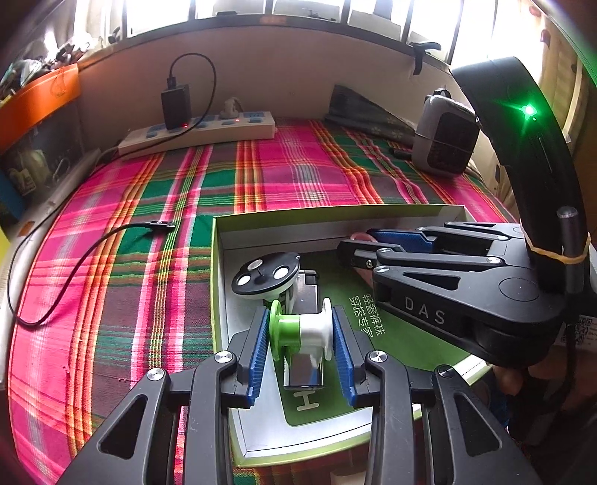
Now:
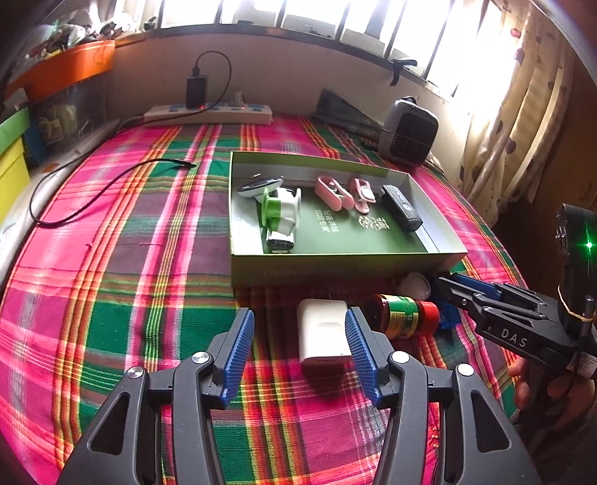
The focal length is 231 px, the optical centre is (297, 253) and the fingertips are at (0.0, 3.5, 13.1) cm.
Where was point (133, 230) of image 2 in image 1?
[106, 354]
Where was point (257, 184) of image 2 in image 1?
[262, 281]
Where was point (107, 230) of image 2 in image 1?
[80, 348]
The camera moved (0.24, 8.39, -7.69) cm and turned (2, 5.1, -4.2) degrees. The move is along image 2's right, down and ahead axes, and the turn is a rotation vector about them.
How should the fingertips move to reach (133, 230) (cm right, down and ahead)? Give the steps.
Match in image 1: (106, 354)
Lens distortion: too large to triangulate
Depth by eye ≈ 17.0 cm
Right of the camera ≈ -15.0 cm
Down from the camera ≈ -2.1 cm
Offset = (right, down, depth) - fingertips = (-15.0, -2.1, 17.0) - (0.0, 3.5, 13.1) = (-15.0, -5.6, 3.9) cm
Between the fingers? no
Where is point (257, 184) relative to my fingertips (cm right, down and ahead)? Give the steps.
Match in image 1: (262, 281)
Lens distortion: small
Without the rotation = (262, 281) rotated by (-2, -5.1, 4.2) degrees = (238, 286)
Shift in y = 286 - 184 = 102 px
Pixels from centre = 286 - 253 = 33 px
Depth = (focal length × move down - pixels from centre × move ahead) / shift = (231 × 8.39 - 33 × (-7.69)) / 102 = (1938.09 - (-253.77)) / 102 = 2191.86 / 102 = 21.5 cm
Right of the camera ≈ -3.9 cm
Down from the camera ≈ -6.8 cm
Offset = (right, down, depth) - fingertips = (-3.9, -6.8, 21.5) - (0.0, 3.5, 13.1) = (-3.9, -10.3, 8.4) cm
Between the fingers? no
